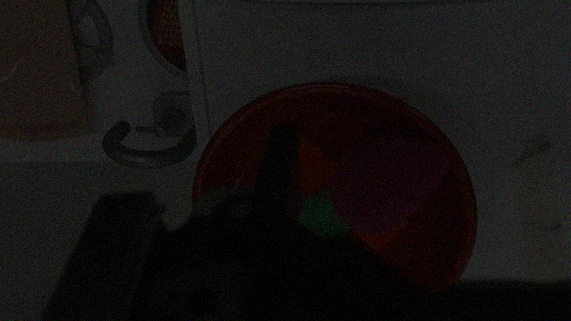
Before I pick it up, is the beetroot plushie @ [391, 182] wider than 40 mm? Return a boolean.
True
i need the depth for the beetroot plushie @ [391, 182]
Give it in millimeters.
327 mm
